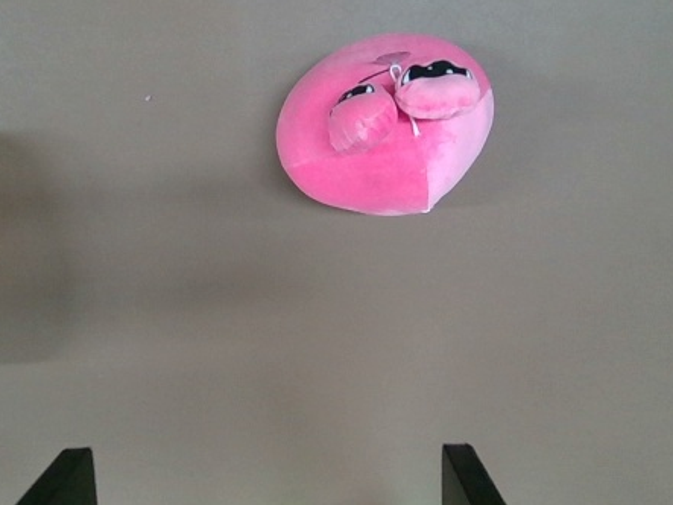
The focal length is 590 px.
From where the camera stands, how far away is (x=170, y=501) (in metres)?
0.71

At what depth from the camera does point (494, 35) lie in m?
0.56

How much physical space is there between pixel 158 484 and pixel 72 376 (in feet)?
0.56

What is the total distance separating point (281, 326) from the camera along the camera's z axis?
64.8cm

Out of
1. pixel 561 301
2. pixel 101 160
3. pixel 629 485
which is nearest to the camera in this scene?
pixel 101 160

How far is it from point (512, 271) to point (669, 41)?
26.5 cm

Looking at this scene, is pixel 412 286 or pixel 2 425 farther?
pixel 2 425

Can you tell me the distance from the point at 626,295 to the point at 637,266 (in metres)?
0.03

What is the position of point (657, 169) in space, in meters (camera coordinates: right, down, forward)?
(0.324, -0.084, 0.605)

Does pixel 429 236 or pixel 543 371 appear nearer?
pixel 429 236

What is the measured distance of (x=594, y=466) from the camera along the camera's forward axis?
0.70m

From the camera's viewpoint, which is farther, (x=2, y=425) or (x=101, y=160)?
(x=2, y=425)

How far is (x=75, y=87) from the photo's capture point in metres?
0.57

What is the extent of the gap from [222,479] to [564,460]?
404mm

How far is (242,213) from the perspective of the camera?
611mm

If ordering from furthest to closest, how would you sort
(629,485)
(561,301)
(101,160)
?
(629,485)
(561,301)
(101,160)

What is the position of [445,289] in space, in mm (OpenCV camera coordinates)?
(117, 40, 639)

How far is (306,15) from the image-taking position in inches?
21.91

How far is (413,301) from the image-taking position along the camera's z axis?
0.64m

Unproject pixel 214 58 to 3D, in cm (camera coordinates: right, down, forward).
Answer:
(-11.9, -19.0, 56.6)

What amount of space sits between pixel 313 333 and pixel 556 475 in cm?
33.8

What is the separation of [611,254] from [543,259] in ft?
0.23

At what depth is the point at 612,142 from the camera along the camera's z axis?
596mm
